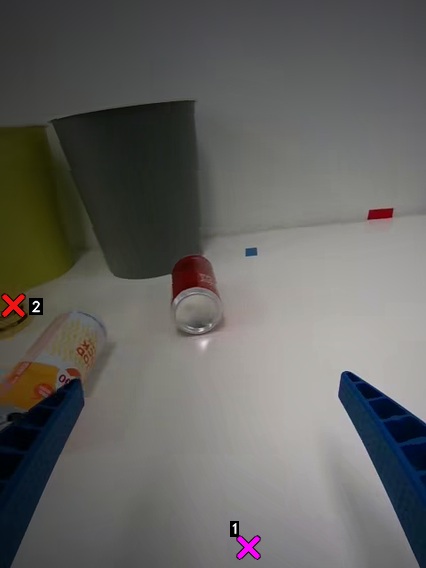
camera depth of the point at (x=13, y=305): 0.407 m
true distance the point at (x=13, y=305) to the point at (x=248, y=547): 0.359 m
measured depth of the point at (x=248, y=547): 0.175 m
